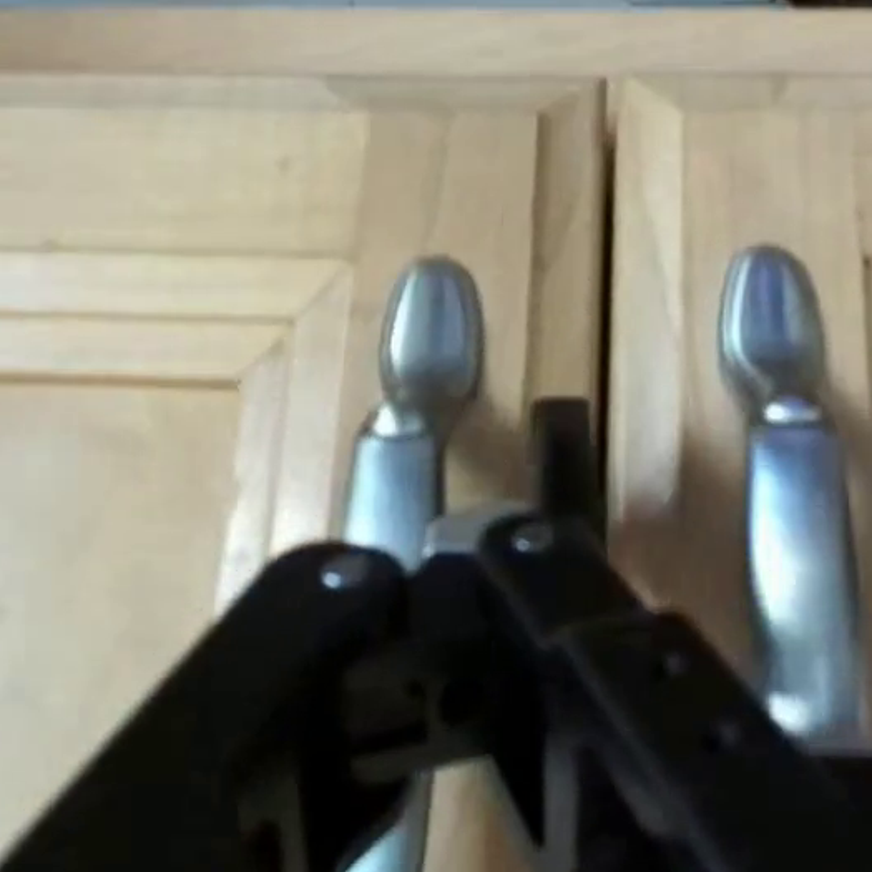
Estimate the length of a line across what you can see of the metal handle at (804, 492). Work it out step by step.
Real size ≈ 1.3 cm
Opposite edges: (745, 500), (846, 487)
Size in the image = sqrt((846 - 745)^2 + (500 - 487)^2) = 102 px
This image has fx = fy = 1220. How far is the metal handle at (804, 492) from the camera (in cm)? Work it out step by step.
Depth = focal length * real size / size in the image = 1220 * 1.3 / 102 = 15.5 cm
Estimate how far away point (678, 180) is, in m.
0.194
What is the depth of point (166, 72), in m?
0.224
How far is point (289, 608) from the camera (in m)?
0.110
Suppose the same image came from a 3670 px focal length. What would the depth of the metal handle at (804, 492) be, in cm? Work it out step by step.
Depth = focal length * real size / size in the image = 3670 * 1.3 / 102 = 46.8 cm
